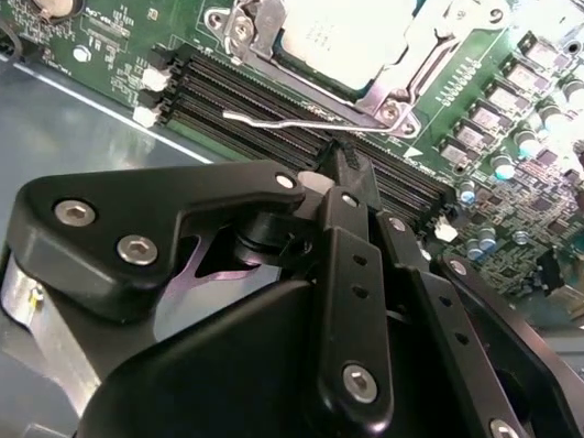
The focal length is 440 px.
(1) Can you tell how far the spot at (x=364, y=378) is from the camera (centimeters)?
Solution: 6.7 cm
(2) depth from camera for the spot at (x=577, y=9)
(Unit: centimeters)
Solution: 14.5 cm
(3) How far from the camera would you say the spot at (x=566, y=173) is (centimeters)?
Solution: 18.8 cm
